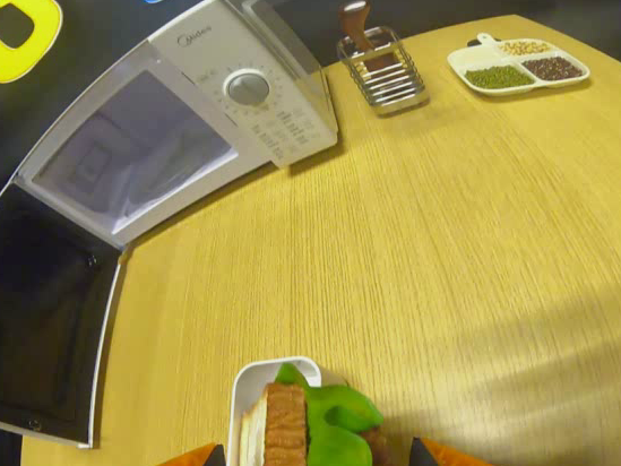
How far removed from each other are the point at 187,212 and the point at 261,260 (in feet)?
0.695

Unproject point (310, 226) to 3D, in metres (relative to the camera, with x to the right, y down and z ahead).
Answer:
(0.000, -0.007, 0.356)

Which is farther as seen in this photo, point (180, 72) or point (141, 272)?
point (141, 272)

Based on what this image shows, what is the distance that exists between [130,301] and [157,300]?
67 mm

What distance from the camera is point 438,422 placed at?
183mm

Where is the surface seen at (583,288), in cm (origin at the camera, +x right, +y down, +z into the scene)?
(18.1, 3.2, 18.9)

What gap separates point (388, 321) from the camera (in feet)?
0.810

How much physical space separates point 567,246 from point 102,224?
0.568 m

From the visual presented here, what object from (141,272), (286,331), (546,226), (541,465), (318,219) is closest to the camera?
(541,465)

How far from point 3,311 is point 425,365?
17.68 inches

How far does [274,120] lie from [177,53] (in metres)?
0.134

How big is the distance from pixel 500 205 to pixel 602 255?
9.5cm

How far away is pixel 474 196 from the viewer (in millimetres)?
284

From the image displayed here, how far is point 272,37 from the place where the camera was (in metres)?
0.346

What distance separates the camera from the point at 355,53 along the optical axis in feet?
1.188

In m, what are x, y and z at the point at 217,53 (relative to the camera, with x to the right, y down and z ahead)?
(-0.087, -0.202, 0.305)

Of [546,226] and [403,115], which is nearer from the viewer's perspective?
[546,226]

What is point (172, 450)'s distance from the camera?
258 millimetres

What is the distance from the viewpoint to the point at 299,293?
305 mm

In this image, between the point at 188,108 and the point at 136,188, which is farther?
the point at 136,188

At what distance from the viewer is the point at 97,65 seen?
1.962 ft

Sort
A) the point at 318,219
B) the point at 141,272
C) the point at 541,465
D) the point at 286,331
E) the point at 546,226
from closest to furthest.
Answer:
the point at 541,465 → the point at 546,226 → the point at 286,331 → the point at 318,219 → the point at 141,272

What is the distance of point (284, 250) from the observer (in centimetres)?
35.1
